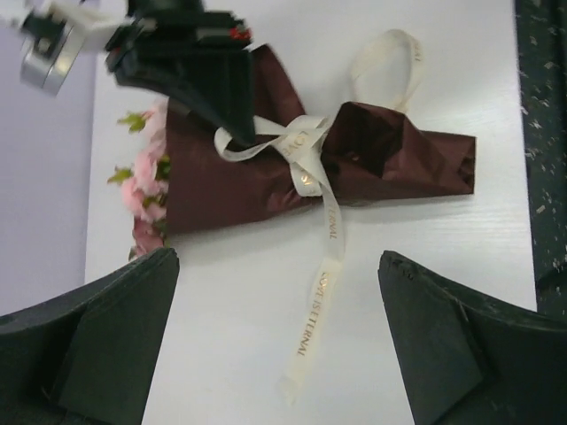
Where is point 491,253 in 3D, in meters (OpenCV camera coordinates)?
(0.211, 0.040, 0.352)

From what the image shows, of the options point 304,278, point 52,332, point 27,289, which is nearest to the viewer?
point 52,332

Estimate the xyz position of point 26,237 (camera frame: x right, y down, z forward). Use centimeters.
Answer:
(-43.3, 3.9, 57.7)

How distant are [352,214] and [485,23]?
0.252 metres

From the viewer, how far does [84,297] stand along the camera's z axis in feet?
0.295

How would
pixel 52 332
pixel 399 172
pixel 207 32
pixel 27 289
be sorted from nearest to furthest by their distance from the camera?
pixel 52 332 < pixel 207 32 < pixel 399 172 < pixel 27 289

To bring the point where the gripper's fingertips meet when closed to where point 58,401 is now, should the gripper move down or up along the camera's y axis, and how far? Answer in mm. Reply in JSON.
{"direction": "down", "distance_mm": 20}

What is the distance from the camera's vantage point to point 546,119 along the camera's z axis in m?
0.343

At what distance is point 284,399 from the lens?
17.11 inches

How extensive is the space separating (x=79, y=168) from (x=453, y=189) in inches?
25.86

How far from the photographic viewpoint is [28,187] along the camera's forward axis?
1.924ft

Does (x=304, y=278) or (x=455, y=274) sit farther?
(x=304, y=278)

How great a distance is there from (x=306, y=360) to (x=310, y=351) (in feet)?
0.045

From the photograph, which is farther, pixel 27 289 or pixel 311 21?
pixel 27 289

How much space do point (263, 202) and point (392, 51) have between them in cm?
23.9

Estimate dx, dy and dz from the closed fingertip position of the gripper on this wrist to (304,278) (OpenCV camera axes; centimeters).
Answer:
(2.8, 6.2, 28.8)

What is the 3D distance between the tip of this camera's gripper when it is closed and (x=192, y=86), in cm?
18.2

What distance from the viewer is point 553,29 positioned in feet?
1.138

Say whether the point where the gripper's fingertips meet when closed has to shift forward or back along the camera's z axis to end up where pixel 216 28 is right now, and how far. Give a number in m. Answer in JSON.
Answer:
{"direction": "forward", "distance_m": 0.112}

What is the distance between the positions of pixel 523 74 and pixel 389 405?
380 mm

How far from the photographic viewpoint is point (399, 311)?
0.124 meters

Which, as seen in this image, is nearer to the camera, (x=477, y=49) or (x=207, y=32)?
(x=207, y=32)

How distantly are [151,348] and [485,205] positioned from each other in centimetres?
35.1

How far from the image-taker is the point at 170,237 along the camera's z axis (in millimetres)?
535

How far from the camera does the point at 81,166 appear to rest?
67.3 centimetres

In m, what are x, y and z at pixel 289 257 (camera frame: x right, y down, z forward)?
(0.006, 0.055, 0.449)

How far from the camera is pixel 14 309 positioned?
0.555m
